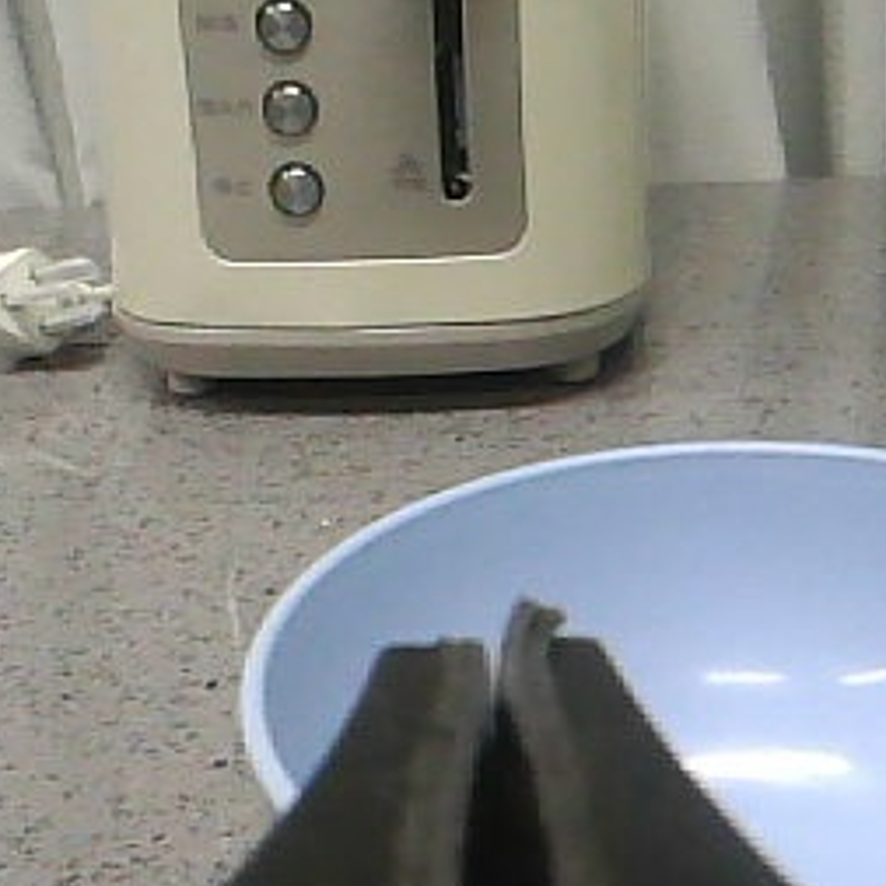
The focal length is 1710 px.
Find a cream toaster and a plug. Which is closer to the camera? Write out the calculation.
Cream toaster: at (362, 15), depth ≈ 41.7 cm
Plug: at (22, 306), depth ≈ 49.6 cm
Compare the depths: 41.7 < 49.6
Answer: cream toaster
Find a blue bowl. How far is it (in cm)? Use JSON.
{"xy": [870, 716], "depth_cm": 27.2}
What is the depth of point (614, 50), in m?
0.44
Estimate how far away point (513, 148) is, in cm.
43.1
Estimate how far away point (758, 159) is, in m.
0.69
